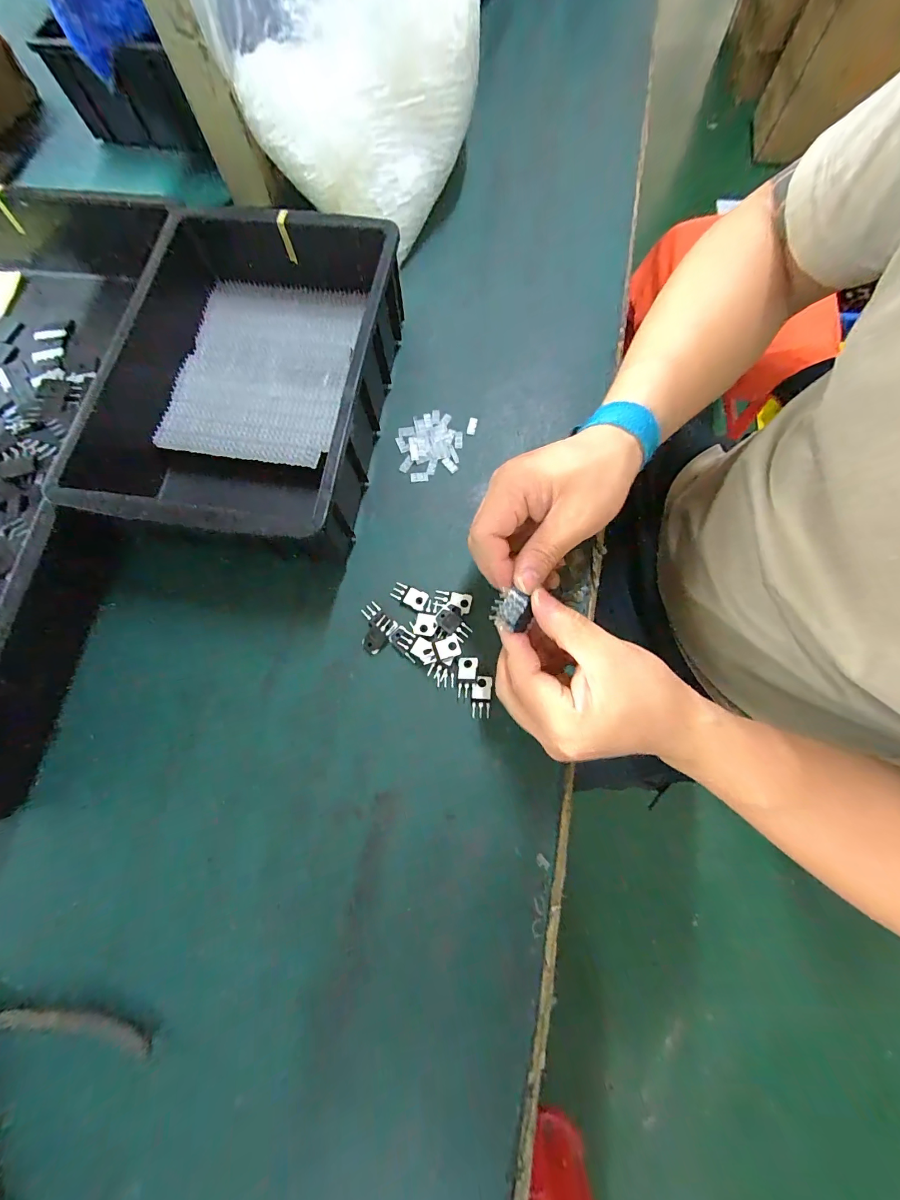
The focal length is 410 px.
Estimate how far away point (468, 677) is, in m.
0.312
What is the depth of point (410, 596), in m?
0.335
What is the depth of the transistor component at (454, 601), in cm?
33.3
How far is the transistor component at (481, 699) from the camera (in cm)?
31.3
